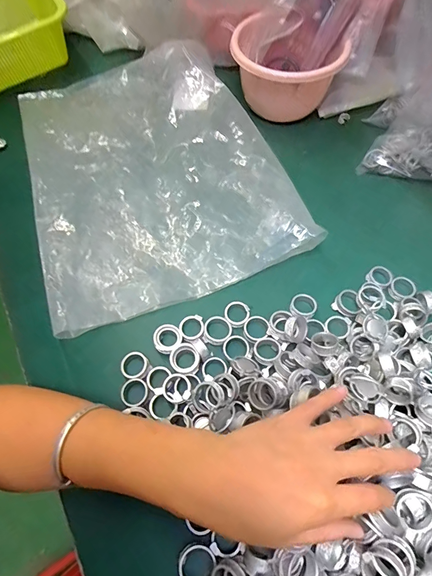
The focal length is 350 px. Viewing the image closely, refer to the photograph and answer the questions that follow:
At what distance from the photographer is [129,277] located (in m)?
0.38

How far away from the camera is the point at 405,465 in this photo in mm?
238

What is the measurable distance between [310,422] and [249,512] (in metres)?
0.07

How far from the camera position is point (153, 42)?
484mm

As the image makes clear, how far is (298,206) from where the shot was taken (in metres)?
0.38

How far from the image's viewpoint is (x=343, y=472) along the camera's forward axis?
22.4cm

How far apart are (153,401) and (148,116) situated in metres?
0.37

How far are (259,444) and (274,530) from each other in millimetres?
48

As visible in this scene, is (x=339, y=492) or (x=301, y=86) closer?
(x=339, y=492)

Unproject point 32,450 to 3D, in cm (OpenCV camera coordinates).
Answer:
(-12.9, 11.4, 25.0)

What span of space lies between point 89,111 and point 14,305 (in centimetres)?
28.6

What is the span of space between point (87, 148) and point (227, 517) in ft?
1.49

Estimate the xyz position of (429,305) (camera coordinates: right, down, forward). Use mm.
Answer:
(209, 17, 345)

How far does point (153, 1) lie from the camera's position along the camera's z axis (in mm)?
443

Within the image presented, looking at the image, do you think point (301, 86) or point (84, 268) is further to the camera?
point (301, 86)

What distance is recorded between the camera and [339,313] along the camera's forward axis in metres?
0.36

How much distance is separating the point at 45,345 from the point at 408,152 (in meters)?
0.47

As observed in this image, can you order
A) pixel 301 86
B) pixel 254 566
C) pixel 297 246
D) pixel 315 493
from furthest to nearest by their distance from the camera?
pixel 301 86
pixel 297 246
pixel 254 566
pixel 315 493

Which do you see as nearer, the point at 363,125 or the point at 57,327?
the point at 57,327

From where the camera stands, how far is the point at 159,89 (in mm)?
486

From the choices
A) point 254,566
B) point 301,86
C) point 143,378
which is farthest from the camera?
point 301,86

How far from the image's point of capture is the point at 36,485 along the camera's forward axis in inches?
10.24

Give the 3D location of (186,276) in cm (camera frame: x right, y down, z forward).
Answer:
(-3.2, -1.2, 38.3)
